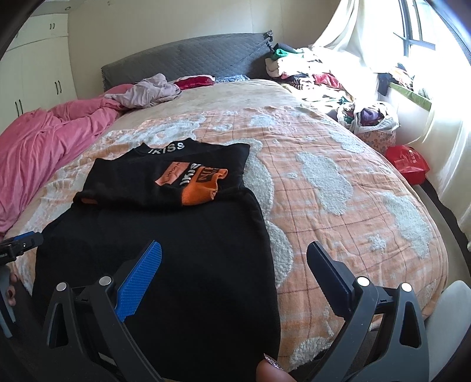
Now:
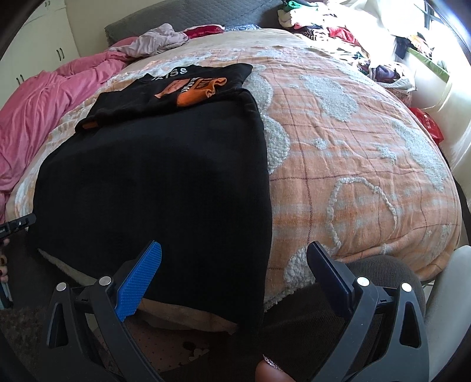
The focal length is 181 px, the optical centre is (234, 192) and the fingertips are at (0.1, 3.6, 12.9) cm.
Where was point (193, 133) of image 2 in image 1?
[204, 247]
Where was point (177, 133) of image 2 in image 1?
[187, 246]
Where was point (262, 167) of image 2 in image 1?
[271, 284]
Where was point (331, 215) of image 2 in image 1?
[327, 315]
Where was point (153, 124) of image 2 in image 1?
[160, 227]
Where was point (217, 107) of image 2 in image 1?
[223, 212]
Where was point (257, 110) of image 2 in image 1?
[262, 218]
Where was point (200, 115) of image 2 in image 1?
[206, 220]
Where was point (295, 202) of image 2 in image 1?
[298, 311]
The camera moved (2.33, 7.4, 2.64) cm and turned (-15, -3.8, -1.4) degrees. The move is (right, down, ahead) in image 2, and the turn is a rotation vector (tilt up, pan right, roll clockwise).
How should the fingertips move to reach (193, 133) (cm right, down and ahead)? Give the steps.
Same point in image 1: (204, 247)
Lens distortion: too large to triangulate
Estimated depth ≈ 18.8 cm
Right of the camera ≈ -4.4 cm
Down from the camera ≈ -6.5 cm
From the fingertips = (right, down, depth) − fingertips = (-4.4, -6.5, 18.8) − (0.1, 3.6, 12.9) = (-4.5, -10.1, 5.9) cm
Between the fingers? no
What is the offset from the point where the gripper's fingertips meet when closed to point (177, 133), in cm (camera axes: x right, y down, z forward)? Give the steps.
Same point in image 1: (187, 246)
Lens distortion: too large to triangulate
Estimated depth ≈ 18.9 cm
Right of the camera ≈ -6.4 cm
Down from the camera ≈ -6.7 cm
From the fingertips = (right, down, depth) − fingertips = (-6.4, -6.7, 18.9) − (0.1, 3.6, 12.9) = (-6.5, -10.3, 6.0) cm
Between the fingers? no
